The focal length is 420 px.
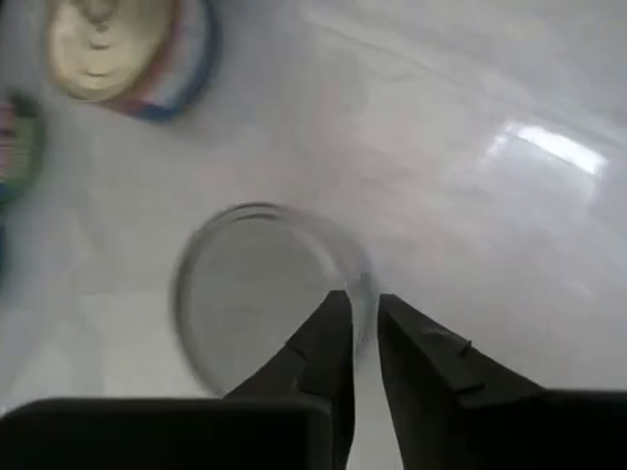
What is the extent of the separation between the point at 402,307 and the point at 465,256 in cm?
9.0

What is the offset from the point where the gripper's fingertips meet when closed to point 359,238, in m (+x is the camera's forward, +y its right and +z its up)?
(0.085, 0.008, 0.017)

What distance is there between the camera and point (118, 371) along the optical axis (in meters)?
0.25

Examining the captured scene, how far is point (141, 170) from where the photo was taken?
25.4 cm

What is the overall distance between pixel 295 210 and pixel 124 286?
0.12 m

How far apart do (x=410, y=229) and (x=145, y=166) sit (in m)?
0.16

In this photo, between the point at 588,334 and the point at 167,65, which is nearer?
the point at 588,334

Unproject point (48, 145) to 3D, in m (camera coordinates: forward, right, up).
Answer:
(0.292, -0.181, 0.061)

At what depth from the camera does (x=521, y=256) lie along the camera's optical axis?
0.16m

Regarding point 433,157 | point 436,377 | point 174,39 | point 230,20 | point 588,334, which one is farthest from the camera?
point 230,20

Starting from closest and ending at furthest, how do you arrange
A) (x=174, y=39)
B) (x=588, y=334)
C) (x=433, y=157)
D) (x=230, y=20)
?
(x=588, y=334), (x=433, y=157), (x=174, y=39), (x=230, y=20)

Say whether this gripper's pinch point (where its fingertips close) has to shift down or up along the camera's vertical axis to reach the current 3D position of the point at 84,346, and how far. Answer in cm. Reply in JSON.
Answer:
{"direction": "down", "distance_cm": 5.1}

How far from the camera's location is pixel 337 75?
0.20m

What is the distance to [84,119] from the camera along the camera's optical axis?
0.28m

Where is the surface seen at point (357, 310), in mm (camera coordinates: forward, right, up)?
(191, 20, -34)

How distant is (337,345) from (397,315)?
0.02 metres

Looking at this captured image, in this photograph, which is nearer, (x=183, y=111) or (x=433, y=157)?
(x=433, y=157)

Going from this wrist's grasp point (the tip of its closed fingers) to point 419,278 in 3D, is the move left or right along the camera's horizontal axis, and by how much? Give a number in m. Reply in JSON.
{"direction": "right", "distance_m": 0.033}

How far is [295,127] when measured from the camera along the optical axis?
21.1cm

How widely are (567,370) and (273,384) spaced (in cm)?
14.1

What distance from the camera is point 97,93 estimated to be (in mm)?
214

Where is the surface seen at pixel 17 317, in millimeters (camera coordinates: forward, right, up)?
(296, -205, -58)

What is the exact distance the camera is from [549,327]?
0.521 ft

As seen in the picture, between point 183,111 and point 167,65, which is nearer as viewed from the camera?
point 167,65

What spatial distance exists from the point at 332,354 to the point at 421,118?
0.14 meters

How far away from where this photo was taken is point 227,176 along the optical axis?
0.744 ft

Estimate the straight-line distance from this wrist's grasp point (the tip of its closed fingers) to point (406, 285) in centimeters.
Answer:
7.9
